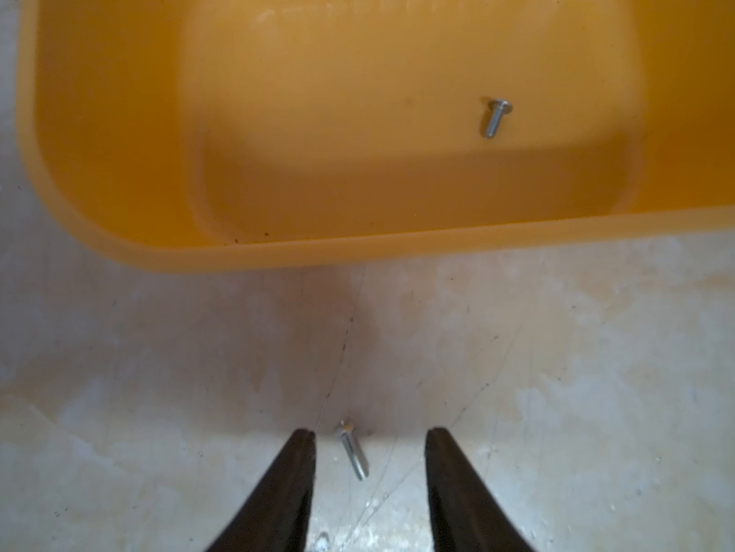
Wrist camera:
Question: So how far away from us is the spot at (135, 66) in this picture? Use cm. Round it. Just the number.
Answer: 12

Question: So how far away from us is the spot at (409, 438) in this picture? Use cm. Round it. Just the number.
Answer: 14

Question: So how far away from us is the spot at (687, 496) in this picture? Use cm. Round it. Just the number.
Answer: 14

